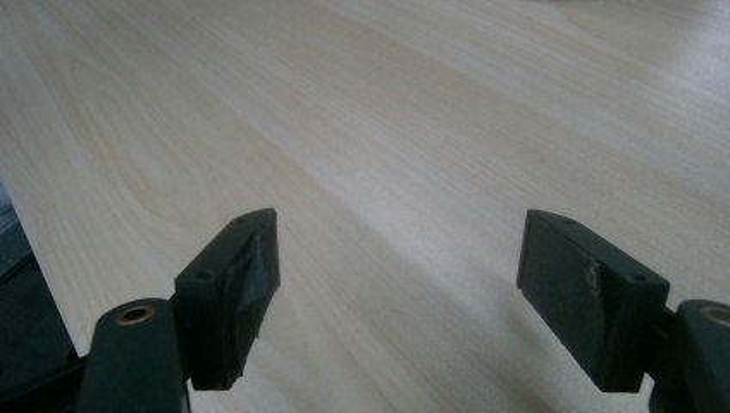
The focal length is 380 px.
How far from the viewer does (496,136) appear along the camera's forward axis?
0.151m

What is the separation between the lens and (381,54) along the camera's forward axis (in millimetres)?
186

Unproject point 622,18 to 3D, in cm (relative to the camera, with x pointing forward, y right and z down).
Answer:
(16.7, 11.6, -8.4)

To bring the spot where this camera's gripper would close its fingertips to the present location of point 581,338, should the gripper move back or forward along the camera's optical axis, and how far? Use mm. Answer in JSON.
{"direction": "back", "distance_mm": 37}

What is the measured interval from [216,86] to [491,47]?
141mm

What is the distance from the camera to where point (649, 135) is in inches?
5.43

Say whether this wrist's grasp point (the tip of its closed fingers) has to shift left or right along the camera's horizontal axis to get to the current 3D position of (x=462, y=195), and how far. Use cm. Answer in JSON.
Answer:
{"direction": "right", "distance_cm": 2.8}

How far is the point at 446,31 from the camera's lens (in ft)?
0.604

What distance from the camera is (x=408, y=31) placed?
7.46 inches

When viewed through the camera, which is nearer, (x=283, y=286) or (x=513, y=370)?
(x=513, y=370)

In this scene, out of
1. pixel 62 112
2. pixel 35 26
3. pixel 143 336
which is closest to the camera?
pixel 143 336

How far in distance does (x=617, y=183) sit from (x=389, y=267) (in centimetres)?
8.6

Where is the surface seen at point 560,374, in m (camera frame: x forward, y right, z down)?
(0.109, 0.057, 0.049)

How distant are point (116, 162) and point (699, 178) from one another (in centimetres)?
24.7

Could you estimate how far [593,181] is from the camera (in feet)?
0.439

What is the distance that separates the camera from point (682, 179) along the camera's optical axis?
12.8cm

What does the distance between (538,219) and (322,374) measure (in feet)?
0.269

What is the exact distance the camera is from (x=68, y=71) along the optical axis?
0.235 meters

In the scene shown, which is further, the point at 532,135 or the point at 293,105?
the point at 293,105

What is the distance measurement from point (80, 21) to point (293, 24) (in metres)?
0.170

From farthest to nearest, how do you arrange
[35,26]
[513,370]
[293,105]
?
[35,26] → [293,105] → [513,370]

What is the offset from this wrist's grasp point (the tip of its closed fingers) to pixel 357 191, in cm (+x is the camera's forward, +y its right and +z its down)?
(3.9, -1.2, -1.2)

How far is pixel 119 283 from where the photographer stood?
0.153m

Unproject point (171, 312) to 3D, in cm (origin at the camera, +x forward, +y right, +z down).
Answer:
(6.2, -3.2, 1.8)

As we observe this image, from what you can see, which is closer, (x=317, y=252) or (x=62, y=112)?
(x=317, y=252)

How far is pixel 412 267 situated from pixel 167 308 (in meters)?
0.085

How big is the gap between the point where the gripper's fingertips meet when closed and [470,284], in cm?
3.6
